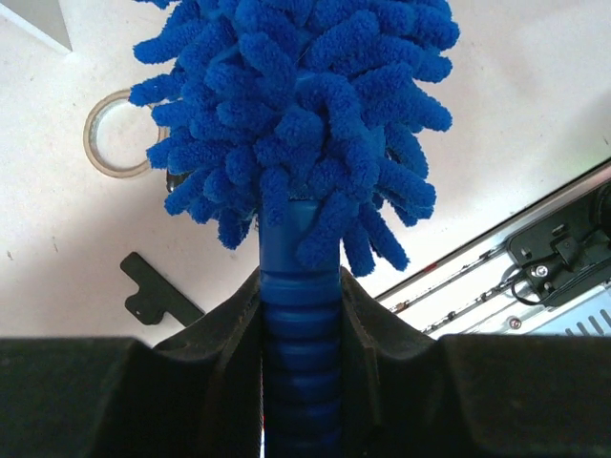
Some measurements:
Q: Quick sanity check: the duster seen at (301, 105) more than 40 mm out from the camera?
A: yes
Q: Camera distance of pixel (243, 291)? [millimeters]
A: I'd estimate 113 mm.
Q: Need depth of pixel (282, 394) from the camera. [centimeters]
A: About 10.6 cm from the camera.
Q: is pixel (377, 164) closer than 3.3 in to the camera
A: no
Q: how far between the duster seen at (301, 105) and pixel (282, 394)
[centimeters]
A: Best guess: 8.0 cm.
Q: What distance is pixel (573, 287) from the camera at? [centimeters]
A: It's 31.8 cm away.
